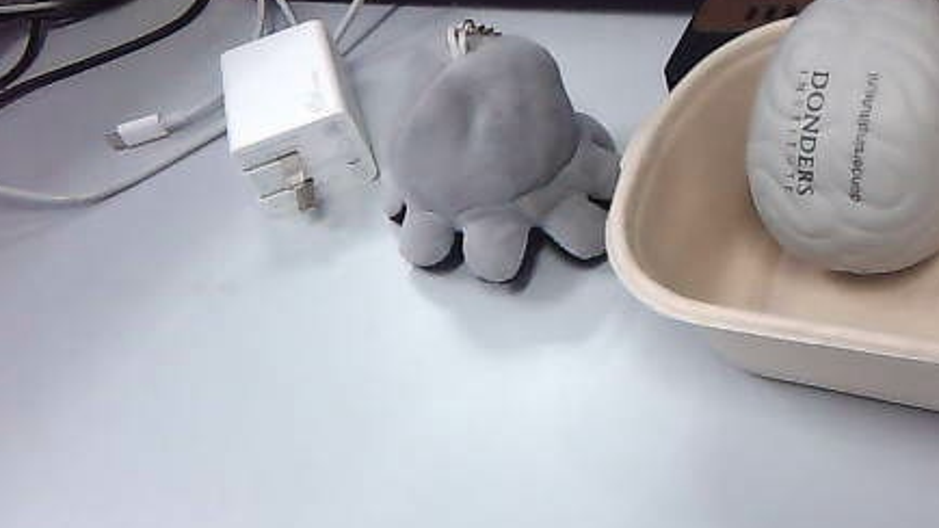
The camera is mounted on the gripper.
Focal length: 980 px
Q1. teleop here, will the charger @ <295, 124> fit between the pads at 3 centimeters open?
A1. No.

Q2. I want to know how far the charger @ <295, 124> is from the camera.
A2. Approx. 34 centimeters.

